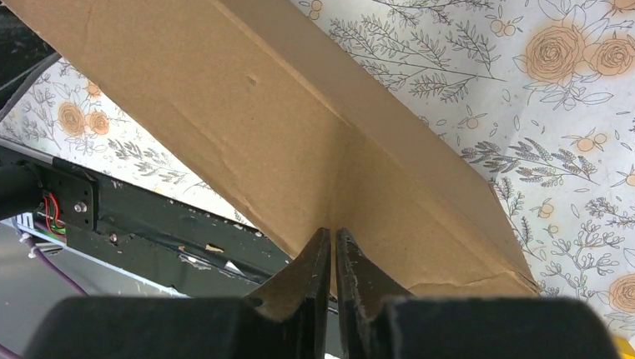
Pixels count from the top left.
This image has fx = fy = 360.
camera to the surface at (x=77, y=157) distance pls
I'd say 17.9 inches.
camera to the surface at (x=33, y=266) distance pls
I'd say 21.0 inches.
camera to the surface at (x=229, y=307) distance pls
I'd say 1.3 inches.
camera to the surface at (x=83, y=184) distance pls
I'd say 17.8 inches.
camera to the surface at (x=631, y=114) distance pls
I'd say 10.4 inches.
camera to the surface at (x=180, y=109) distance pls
I'd say 6.0 inches.
